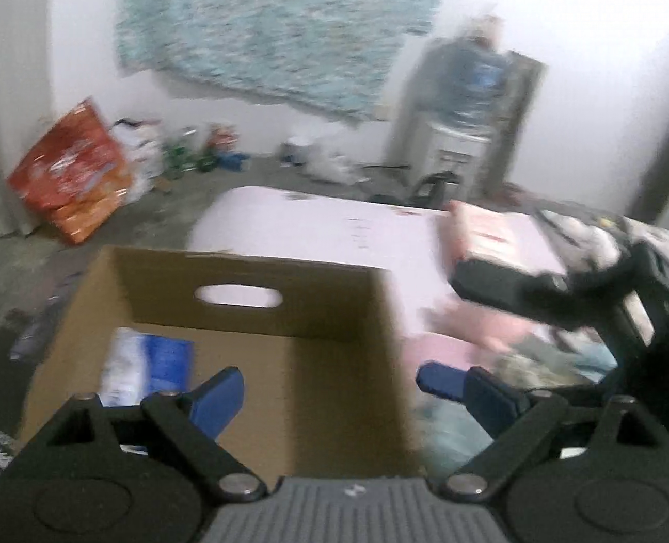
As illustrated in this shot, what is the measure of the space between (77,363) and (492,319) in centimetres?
42.7

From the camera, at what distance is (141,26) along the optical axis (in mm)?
1196

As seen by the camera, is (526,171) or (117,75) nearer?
(117,75)

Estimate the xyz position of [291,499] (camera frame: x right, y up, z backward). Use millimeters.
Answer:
(-7, -38, -56)

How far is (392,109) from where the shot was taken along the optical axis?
63.69 inches

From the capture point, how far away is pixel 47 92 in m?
0.856

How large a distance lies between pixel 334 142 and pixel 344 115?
0.136 m

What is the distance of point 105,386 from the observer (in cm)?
29.3

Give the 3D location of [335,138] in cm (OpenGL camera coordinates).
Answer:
(0.2, 60.4, -170.0)

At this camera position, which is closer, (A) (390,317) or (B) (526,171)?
(A) (390,317)

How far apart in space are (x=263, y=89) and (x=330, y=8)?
439 millimetres

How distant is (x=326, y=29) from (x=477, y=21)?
61.3 centimetres

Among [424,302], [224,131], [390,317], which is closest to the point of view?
[390,317]

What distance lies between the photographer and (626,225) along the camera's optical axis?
0.692 metres

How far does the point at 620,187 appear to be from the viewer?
1.859 metres

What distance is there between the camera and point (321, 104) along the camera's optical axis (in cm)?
155.8

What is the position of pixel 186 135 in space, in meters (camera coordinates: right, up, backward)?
(-0.641, 0.579, -1.509)

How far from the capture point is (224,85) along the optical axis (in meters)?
1.444

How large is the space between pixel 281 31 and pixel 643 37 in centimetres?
185.4

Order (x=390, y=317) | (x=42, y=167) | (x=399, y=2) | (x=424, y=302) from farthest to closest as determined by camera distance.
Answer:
1. (x=399, y=2)
2. (x=42, y=167)
3. (x=424, y=302)
4. (x=390, y=317)

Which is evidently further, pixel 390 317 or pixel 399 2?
pixel 399 2

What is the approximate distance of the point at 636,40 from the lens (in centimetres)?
127.4

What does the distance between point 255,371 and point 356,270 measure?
0.147 m
